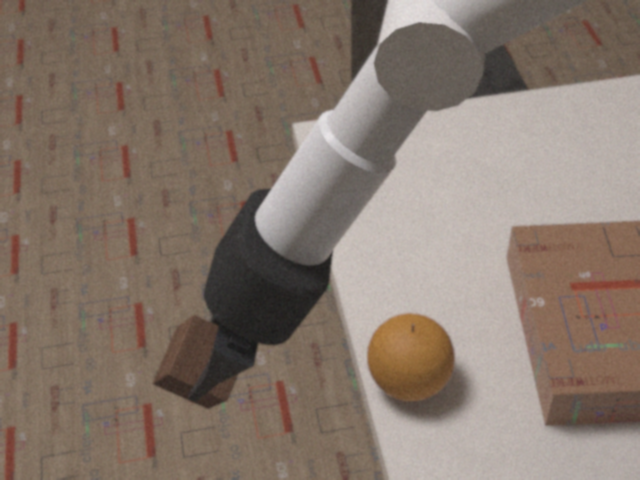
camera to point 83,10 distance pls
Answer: 283.2cm
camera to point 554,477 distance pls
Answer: 87.7cm
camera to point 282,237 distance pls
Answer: 54.8cm
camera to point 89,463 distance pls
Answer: 181.1cm
